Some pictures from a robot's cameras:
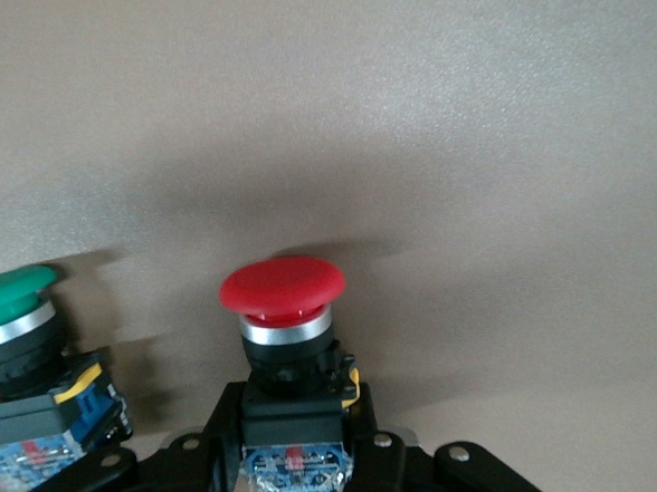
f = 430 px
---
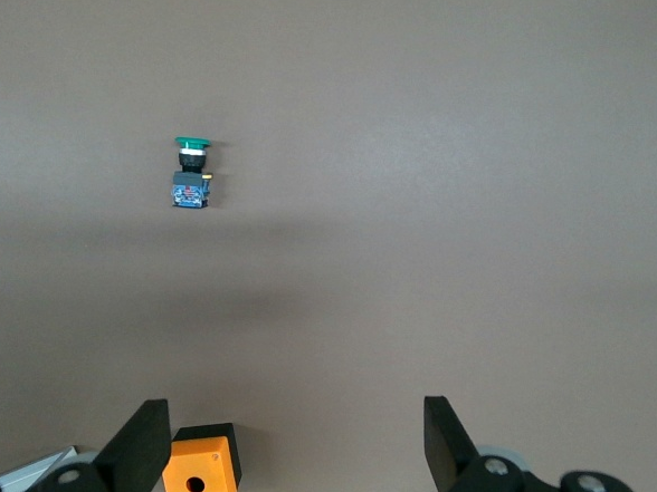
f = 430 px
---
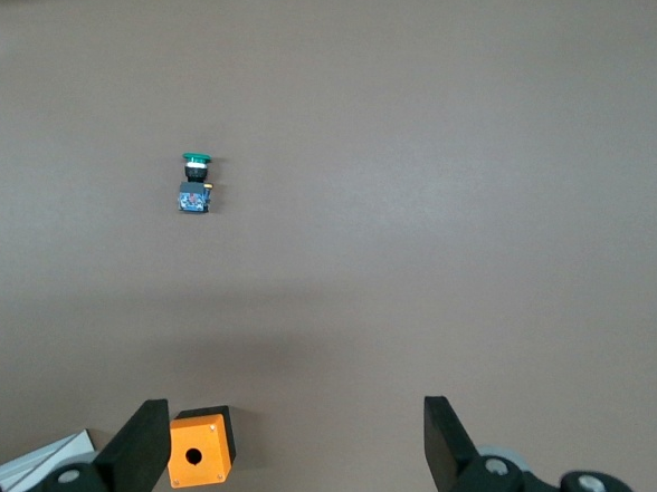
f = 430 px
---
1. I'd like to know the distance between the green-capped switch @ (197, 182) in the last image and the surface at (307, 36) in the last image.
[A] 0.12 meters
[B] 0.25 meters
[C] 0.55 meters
B
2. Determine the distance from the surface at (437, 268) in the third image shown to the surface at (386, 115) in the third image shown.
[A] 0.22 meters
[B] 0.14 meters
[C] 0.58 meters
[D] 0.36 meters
A
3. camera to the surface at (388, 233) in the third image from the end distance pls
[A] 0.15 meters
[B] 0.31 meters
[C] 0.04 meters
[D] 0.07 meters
A
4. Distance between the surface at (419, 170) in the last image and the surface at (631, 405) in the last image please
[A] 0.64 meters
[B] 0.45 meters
B
